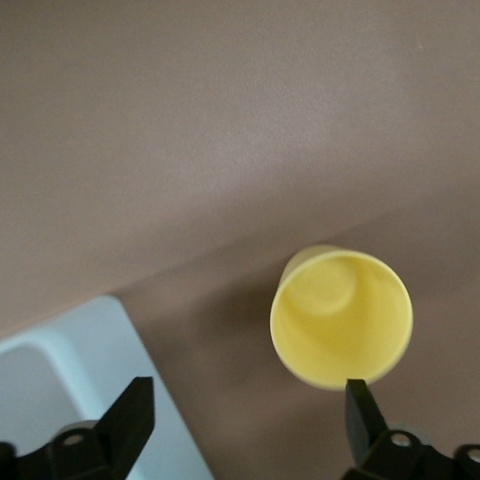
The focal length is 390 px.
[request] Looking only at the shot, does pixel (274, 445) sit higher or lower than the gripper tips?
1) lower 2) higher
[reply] 1
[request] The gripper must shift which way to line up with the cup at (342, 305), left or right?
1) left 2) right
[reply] 2
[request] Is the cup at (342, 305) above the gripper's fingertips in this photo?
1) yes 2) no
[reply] 1
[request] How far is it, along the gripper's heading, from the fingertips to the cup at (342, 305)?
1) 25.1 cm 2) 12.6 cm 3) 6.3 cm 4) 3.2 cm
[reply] 2
